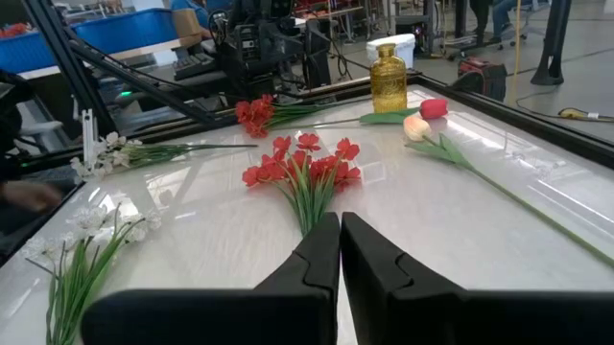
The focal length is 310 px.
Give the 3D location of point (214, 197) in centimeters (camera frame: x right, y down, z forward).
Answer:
(-13.7, 3.4, 43.9)

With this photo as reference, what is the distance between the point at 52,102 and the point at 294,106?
223.4 cm

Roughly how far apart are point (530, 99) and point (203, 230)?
2.71m

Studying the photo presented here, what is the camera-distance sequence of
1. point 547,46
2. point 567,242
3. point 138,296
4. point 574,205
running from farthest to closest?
point 547,46 > point 574,205 > point 567,242 > point 138,296

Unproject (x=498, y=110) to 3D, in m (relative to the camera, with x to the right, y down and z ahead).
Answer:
(0.304, -0.103, 0.503)

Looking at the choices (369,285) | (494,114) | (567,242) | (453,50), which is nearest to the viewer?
(369,285)

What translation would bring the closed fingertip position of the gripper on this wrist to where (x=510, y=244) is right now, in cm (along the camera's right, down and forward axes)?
(16.8, 4.5, 16.7)

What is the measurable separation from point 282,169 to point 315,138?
131 mm

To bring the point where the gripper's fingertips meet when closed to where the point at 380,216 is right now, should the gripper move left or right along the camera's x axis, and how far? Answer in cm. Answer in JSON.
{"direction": "right", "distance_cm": 6.5}

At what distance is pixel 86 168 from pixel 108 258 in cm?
34.5

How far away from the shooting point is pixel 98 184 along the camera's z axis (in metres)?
0.55

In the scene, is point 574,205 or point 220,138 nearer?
point 574,205

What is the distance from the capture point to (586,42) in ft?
9.66

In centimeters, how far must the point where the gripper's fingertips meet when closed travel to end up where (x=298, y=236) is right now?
23.4

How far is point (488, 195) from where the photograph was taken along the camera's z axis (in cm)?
33.9

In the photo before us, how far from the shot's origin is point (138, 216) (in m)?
0.41

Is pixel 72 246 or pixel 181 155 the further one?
pixel 181 155

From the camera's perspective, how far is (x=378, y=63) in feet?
1.81

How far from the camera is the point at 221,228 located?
1.227ft

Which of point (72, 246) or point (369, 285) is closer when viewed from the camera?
point (369, 285)

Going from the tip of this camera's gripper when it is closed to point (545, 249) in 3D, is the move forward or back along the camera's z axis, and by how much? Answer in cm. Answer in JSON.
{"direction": "forward", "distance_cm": 15.6}

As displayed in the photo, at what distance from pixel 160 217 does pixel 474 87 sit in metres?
0.62

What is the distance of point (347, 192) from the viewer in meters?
0.39

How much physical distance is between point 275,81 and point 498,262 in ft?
1.84

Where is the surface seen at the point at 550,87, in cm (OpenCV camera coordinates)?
(187.8, -68.0, 242.1)

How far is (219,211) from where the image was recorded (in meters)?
0.41

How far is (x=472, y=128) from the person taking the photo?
47.7cm
